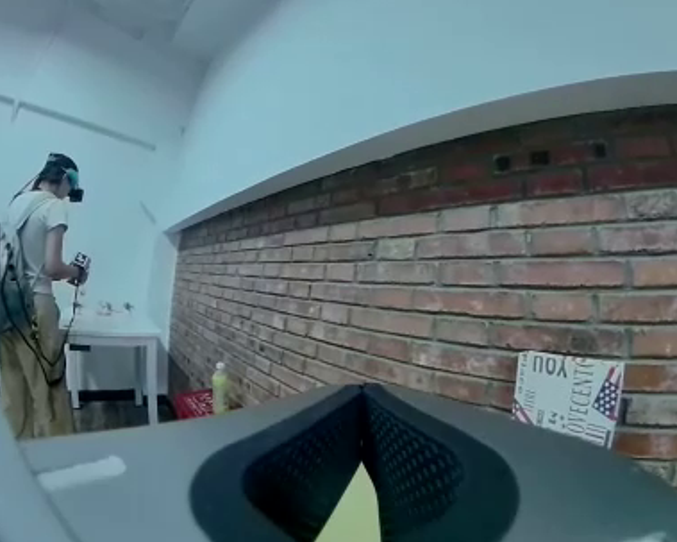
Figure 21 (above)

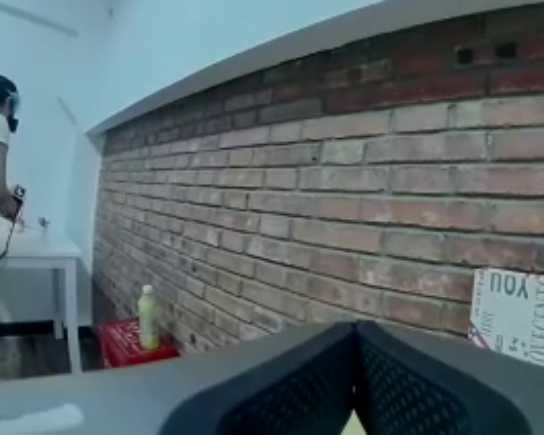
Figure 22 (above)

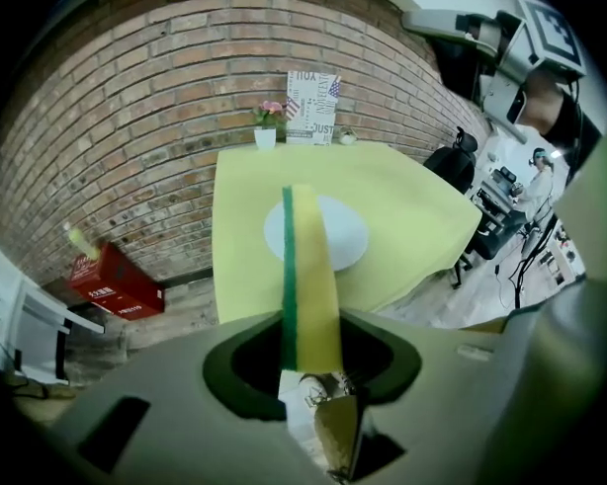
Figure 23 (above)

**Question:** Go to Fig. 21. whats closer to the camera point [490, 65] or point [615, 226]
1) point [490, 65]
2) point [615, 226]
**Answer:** 2

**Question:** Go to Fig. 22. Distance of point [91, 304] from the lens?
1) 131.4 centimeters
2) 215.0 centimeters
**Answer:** 2

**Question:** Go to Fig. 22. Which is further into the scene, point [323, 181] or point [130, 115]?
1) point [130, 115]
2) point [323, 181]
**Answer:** 1

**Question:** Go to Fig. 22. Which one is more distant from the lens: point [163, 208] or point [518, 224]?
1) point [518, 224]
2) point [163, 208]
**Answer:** 2

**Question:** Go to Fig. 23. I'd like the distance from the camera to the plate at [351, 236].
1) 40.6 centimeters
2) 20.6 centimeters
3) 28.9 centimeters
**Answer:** 2

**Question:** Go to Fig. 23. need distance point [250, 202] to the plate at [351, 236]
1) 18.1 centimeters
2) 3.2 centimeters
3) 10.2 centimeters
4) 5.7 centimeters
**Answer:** 1

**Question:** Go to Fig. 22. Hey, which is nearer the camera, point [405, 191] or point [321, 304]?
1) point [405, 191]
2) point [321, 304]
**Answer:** 1

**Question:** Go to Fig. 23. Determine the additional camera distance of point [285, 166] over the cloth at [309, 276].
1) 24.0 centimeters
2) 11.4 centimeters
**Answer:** 1

